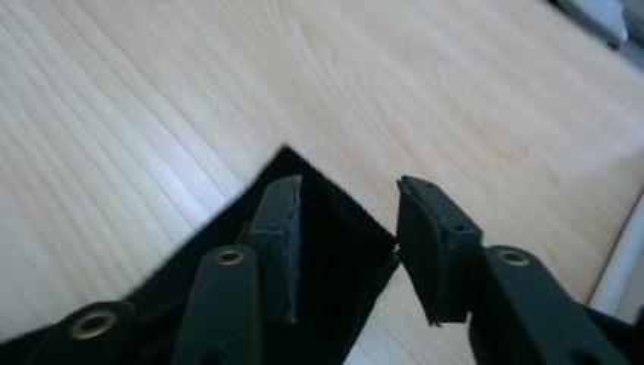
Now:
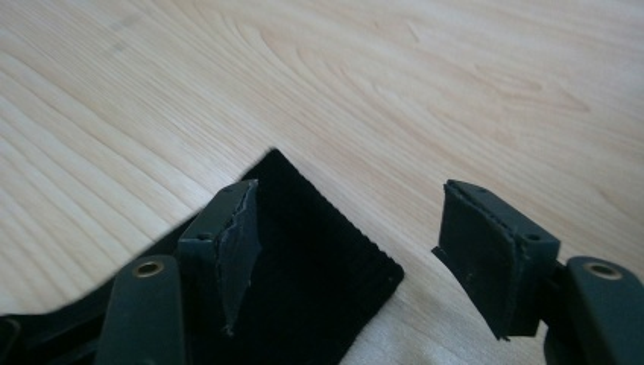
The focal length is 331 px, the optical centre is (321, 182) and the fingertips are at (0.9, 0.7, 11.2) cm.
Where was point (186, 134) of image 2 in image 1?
[218, 108]
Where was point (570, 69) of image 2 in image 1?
[553, 143]
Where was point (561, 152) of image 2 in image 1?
[529, 214]
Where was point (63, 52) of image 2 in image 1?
out of view
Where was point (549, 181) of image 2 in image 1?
[515, 237]
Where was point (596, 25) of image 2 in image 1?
[583, 111]
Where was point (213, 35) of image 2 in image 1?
[257, 15]
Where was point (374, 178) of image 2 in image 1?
[378, 196]
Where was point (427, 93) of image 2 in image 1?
[437, 131]
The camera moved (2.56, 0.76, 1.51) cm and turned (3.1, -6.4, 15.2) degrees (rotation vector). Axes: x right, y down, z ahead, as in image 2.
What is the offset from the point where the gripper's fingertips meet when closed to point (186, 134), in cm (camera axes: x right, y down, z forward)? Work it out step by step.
Match in image 1: (218, 108)
Lens distortion: small
Corrected for the turn = (218, 108) rotated by (-3.1, 6.4, -15.2) degrees = (245, 152)
Shift in x = 245 − 186 = 59 px
Pixels from centre = 245 − 321 = -76 px
Depth = (focal length × move right − pixels from centre × move ahead) / shift = (331 × 2.56 − (-76) × 1.51) / 59 = (847.36 − (-114.76)) / 59 = 962.12 / 59 = 16.3 cm
Right of the camera = (x − centre x) × depth / focal length = (186 − 321) × 16.3 / 331 = -6.6 cm
Down from the camera = (y − centre y) × depth / focal length = (134 − 182) × 16.3 / 331 = -2.4 cm
From the fingertips = (right, down, depth) − fingertips = (-6.6, -2.4, 16.3) − (0.9, 0.7, 11.2) = (-7.5, -3.1, 5.1) cm
If I closed now, would that point be between the fingertips? no
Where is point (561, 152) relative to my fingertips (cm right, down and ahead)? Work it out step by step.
Match in image 1: (529, 214)
Lens distortion: small
Corrected for the turn = (529, 214) rotated by (-3.1, 6.4, -15.2) degrees = (589, 170)
Shift in x = 589 − 561 = 28 px
Pixels from centre = 589 − 321 = 268 px
Depth = (focal length × move right − pixels from centre × move ahead) / shift = (331 × 2.56 − 268 × 1.51) / 28 = (847.36 − 404.68) / 28 = 442.68 / 28 = 15.8 cm
Right of the camera = (x − centre x) × depth / focal length = (561 − 321) × 15.8 / 331 = 11.5 cm
Down from the camera = (y − centre y) × depth / focal length = (152 − 182) × 15.8 / 331 = -1.4 cm
From the fingertips = (right, down, depth) − fingertips = (11.5, -1.4, 15.8) − (0.9, 0.7, 11.2) = (10.6, -2.1, 4.6) cm
If I closed now, would that point be between the fingertips? no
